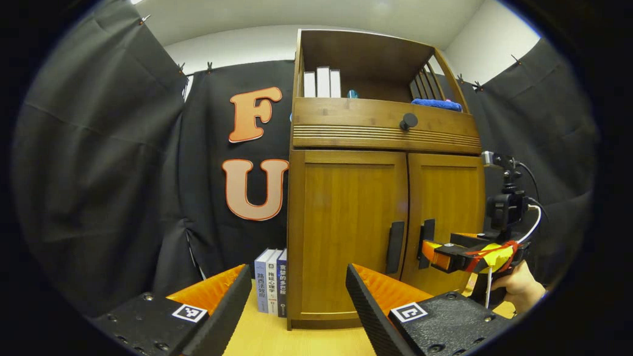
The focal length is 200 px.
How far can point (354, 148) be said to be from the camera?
44.8cm

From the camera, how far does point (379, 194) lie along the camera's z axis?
1.431 ft

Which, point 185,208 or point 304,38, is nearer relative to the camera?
point 304,38

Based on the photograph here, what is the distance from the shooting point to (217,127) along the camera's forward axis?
35.01 inches

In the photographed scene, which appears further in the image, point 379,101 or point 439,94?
point 439,94

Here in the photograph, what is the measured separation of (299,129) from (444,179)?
15.83 inches

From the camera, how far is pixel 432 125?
1.495ft

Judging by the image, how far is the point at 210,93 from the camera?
0.921m

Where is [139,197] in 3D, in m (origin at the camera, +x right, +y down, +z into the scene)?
(-0.675, 0.095, 0.519)

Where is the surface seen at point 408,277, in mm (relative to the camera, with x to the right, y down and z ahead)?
(252, 299, 416)

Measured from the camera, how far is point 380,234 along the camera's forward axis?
1.402ft

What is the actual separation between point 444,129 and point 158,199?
1095 millimetres

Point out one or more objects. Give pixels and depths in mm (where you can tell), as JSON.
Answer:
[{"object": "table", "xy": [302, 355]}, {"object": "cabinet", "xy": [380, 194], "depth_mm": 436}]

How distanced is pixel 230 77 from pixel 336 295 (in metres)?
1.288

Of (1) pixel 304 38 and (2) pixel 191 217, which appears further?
(2) pixel 191 217

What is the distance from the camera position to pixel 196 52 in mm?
1118

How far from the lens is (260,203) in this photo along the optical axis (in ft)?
2.857

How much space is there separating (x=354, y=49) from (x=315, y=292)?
40.59 inches
